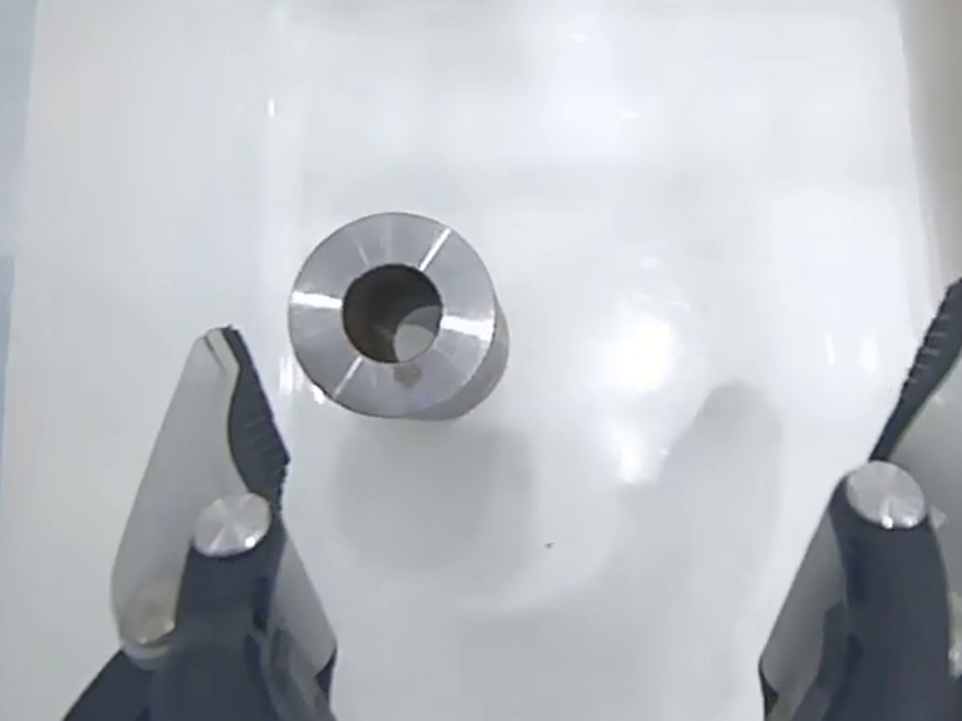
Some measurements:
width of the short silver metal bushing located at (397,320) in scene (metres): 0.039
the short silver metal bushing located at (397,320) camera distance (metres): 0.146
